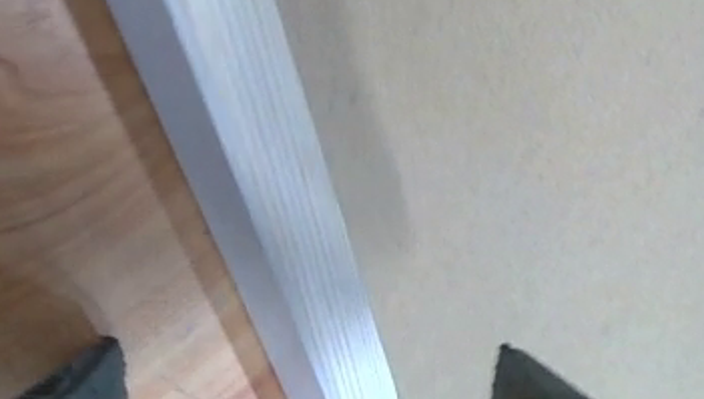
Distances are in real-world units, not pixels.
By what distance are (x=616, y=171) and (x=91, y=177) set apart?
148 mm

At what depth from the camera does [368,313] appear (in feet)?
0.578

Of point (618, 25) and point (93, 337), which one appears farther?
point (618, 25)

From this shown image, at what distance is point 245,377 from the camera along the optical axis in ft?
0.576

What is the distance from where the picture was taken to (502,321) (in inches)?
8.87

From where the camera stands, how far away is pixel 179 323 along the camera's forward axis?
15.7 centimetres

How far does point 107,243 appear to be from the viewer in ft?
0.461

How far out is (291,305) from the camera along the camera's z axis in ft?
0.525

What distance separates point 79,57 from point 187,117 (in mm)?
18

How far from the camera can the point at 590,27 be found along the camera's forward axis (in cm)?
20.0

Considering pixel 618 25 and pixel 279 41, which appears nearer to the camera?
pixel 279 41

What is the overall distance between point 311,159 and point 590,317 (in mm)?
139

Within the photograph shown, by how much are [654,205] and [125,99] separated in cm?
17.5

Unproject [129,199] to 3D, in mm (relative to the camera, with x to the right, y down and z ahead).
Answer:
(-36, 0, 140)

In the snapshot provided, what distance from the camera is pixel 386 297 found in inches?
7.36

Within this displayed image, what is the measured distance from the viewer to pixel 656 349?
0.981ft

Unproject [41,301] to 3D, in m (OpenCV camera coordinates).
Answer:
(-0.050, 0.016, 0.136)

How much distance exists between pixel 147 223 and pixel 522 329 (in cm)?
12.3

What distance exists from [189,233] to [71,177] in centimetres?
2.6

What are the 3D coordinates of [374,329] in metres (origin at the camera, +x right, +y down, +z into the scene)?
(0.004, 0.027, 0.179)
